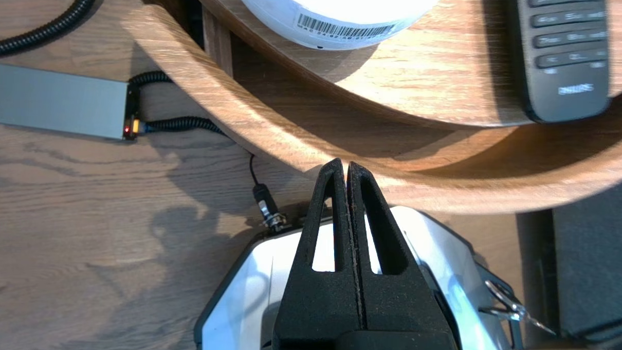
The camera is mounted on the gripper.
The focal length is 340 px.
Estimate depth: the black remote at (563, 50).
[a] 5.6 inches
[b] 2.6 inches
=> [a] 5.6 inches
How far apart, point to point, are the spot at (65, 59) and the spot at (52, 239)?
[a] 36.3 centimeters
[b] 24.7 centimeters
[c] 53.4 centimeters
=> [a] 36.3 centimeters
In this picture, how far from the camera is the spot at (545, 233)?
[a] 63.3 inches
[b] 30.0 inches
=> [b] 30.0 inches
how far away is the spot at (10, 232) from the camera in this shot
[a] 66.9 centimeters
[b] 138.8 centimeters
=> [a] 66.9 centimeters
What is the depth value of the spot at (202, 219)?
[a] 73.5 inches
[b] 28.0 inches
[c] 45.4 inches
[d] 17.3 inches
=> [b] 28.0 inches
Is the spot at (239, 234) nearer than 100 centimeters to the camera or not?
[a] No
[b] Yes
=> [b] Yes
